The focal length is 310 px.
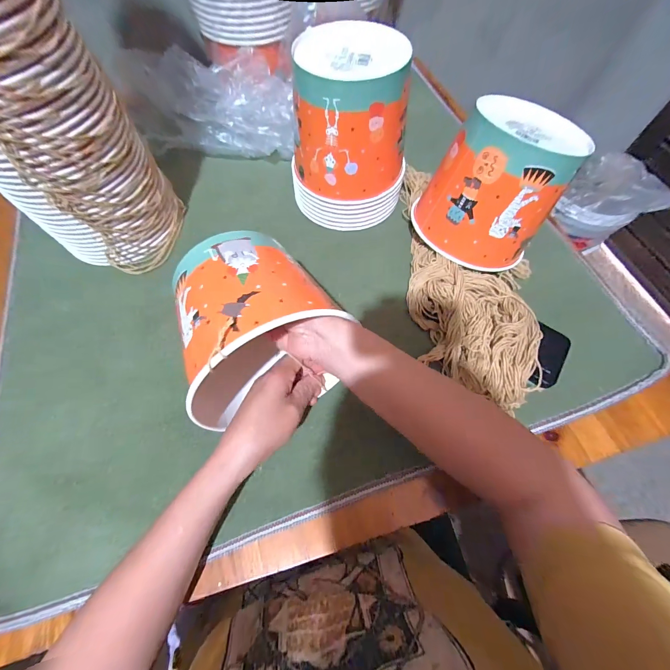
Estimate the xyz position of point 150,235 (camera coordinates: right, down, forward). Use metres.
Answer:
(-0.258, -0.139, 0.428)

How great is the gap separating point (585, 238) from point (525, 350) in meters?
1.038

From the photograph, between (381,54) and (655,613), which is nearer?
(655,613)

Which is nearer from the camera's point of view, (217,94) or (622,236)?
(217,94)

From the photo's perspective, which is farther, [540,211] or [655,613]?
[540,211]

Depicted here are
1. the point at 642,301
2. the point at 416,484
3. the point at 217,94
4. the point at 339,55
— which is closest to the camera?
the point at 416,484

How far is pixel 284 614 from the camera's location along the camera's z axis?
23.6 cm

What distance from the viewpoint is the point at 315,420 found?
340mm

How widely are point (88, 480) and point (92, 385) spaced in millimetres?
101

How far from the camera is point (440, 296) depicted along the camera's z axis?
360 millimetres

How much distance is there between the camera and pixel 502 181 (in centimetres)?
31.5

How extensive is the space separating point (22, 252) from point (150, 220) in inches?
8.12

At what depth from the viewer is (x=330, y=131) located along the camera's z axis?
1.138 feet

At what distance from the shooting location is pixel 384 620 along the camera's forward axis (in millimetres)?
217

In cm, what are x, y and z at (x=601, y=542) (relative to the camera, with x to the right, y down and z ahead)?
(16.9, 13.1, 19.4)

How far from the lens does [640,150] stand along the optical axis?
3.805 feet

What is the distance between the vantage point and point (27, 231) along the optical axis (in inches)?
18.12

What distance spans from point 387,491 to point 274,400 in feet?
0.494

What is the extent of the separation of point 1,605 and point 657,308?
183.1 cm

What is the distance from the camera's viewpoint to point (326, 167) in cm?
38.6

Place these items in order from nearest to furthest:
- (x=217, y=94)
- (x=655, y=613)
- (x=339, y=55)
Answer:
(x=655, y=613) < (x=339, y=55) < (x=217, y=94)

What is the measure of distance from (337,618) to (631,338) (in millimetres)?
457

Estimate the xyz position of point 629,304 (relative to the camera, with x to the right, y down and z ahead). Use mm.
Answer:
(1226, -128, 1272)
